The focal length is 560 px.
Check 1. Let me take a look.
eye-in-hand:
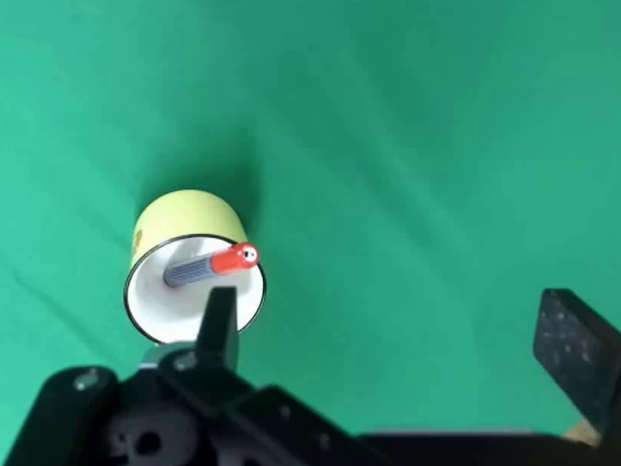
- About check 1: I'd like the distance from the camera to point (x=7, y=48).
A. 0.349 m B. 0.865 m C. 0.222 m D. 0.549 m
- A
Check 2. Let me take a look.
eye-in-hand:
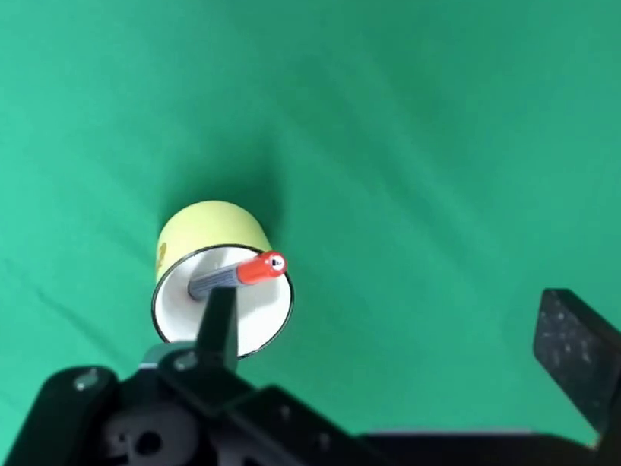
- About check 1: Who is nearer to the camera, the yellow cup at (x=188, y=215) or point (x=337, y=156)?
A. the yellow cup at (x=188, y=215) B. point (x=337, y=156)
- A
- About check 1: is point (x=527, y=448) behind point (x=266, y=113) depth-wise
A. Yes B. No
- B
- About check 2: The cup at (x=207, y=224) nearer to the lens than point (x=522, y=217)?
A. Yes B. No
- A
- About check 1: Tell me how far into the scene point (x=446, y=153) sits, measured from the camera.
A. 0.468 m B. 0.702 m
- A
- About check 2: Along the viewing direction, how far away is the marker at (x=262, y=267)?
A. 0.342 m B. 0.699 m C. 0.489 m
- A
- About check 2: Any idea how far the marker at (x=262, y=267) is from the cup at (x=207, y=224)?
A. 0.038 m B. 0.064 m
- B
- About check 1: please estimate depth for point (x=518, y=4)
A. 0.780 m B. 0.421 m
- B
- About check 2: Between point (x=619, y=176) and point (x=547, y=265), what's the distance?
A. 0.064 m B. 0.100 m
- B
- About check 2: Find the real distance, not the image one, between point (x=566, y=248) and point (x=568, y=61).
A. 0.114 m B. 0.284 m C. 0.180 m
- C
